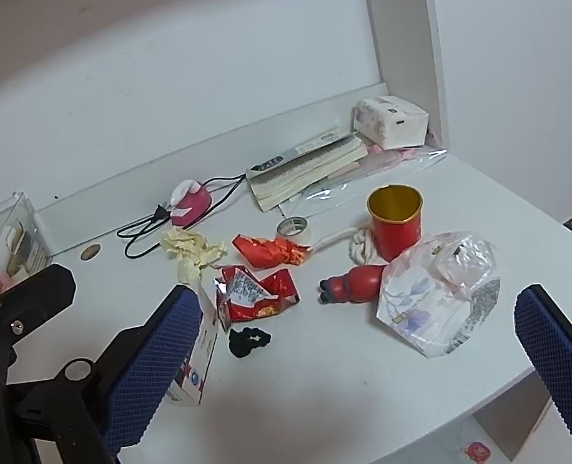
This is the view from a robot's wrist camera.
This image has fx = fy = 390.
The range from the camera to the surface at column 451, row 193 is 54.1 centimetres.
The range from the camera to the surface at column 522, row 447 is 66.7 centimetres.
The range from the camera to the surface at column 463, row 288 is 36.4 centimetres.
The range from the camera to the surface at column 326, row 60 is 69.1 centimetres.
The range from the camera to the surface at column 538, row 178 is 104.8 centimetres.
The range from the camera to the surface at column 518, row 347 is 31.9 centimetres.
